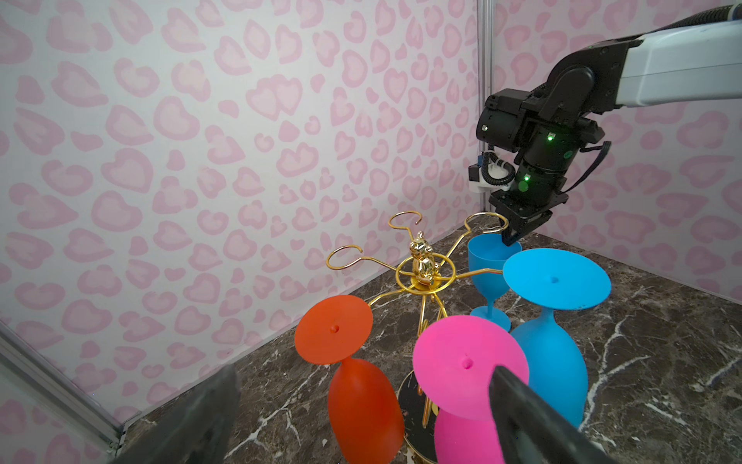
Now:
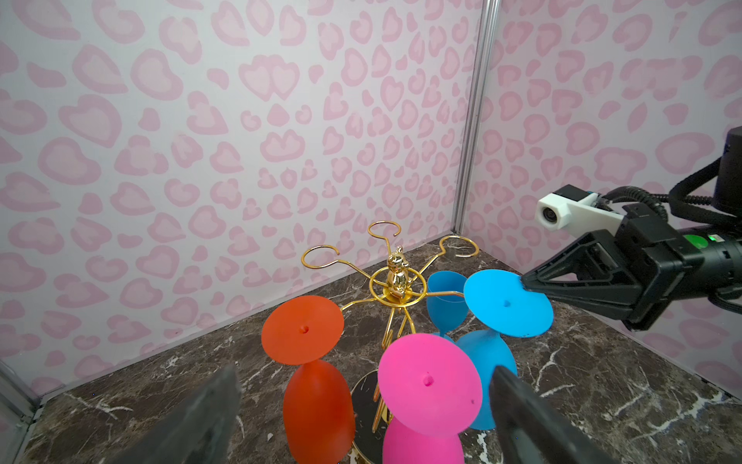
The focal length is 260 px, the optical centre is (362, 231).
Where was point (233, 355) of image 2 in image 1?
[280, 368]
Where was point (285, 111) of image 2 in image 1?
[294, 126]
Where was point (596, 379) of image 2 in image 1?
[677, 346]
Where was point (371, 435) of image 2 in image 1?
[424, 431]
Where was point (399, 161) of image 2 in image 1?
[415, 151]
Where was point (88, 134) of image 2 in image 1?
[127, 183]
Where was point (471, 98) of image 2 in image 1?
[480, 70]
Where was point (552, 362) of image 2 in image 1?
[618, 334]
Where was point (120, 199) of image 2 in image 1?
[161, 237]
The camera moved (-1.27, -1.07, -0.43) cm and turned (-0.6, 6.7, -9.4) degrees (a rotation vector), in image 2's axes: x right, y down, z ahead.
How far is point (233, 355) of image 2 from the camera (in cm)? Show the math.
Match in image 1: (280, 368)
Lens distortion: small, but non-square pixels can throw off triangulation
Estimated depth ≈ 57.2 cm
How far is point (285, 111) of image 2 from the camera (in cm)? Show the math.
Match in image 1: (294, 126)
Lens distortion: small, but non-square pixels can throw off triangulation
Estimated depth ≈ 57.0 cm
